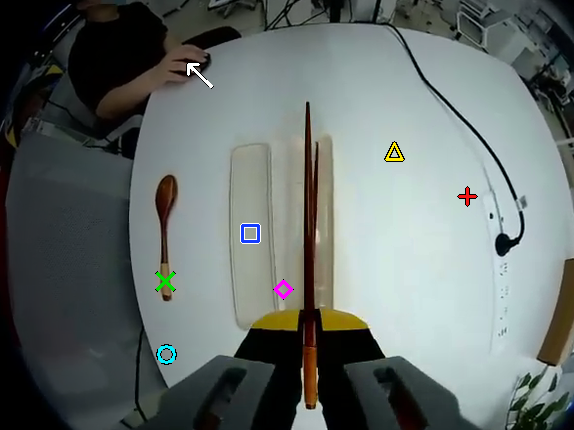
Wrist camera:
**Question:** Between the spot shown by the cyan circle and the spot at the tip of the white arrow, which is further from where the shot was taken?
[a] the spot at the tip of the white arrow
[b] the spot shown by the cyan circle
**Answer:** a

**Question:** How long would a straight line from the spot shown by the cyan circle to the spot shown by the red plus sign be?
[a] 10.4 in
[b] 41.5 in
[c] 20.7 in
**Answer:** c

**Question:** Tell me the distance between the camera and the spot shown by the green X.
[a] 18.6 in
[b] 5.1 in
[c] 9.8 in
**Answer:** c

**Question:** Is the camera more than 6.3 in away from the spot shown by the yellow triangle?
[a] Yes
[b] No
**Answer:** a

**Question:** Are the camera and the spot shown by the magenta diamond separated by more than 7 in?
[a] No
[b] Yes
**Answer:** b

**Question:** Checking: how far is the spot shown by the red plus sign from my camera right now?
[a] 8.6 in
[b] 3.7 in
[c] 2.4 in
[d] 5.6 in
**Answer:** a

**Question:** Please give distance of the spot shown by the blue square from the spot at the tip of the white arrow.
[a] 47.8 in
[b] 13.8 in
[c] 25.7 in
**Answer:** b

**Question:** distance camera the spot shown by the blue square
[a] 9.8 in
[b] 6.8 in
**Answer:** a

